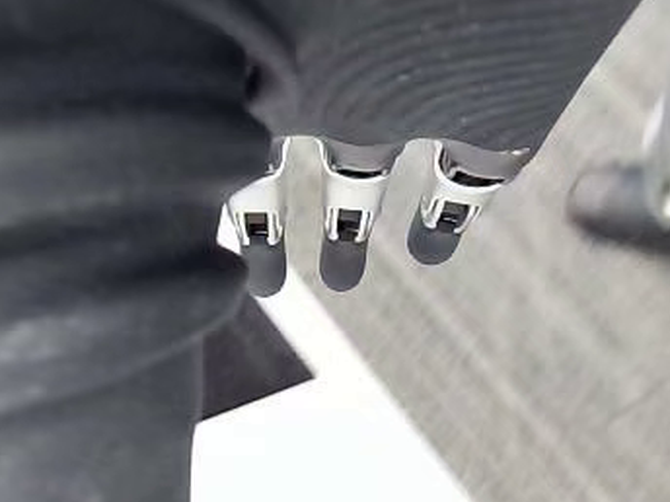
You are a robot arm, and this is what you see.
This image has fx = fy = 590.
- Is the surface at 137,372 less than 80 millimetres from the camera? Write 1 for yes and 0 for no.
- 1
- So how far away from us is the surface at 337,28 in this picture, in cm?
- roughly 6.9 centimetres
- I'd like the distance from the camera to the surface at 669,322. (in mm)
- roughly 564 millimetres
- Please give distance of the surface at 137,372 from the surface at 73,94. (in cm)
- roughly 2.5 centimetres
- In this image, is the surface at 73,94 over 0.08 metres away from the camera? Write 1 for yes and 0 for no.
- 0
